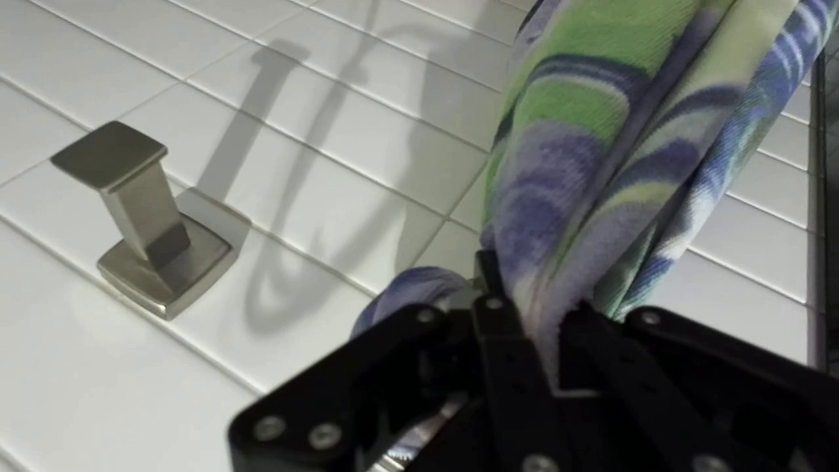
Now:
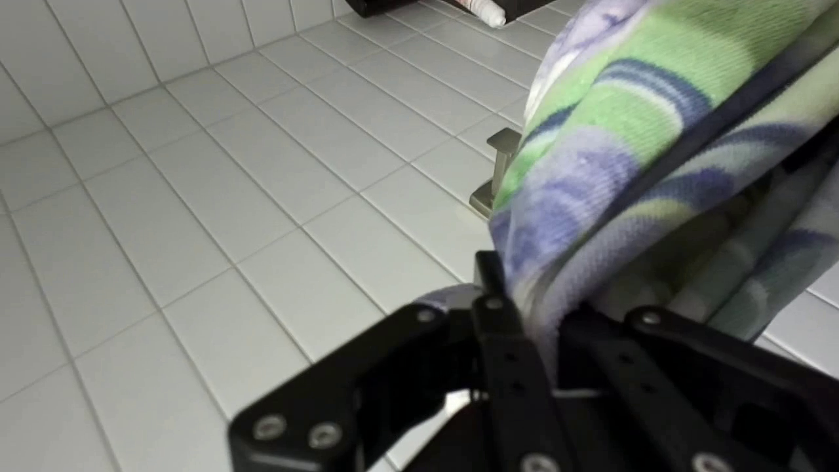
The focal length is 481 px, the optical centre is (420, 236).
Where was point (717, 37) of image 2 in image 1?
moved
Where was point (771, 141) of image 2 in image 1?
moved
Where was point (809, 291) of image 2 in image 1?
hidden
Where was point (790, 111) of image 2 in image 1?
moved
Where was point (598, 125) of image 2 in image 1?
moved
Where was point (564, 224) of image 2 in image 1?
moved
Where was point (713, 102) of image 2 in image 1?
moved
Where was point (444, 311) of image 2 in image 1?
on the gripper
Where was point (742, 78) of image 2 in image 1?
moved
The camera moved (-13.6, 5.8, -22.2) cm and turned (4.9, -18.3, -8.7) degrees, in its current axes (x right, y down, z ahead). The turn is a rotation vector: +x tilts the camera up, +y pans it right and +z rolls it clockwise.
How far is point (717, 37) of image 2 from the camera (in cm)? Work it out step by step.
In image 1: it moved, so can't triangulate
Depth by eye ≈ 11.5 cm
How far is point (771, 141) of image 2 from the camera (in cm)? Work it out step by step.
In image 1: it moved, so can't triangulate
Depth by eye ≈ 11.5 cm
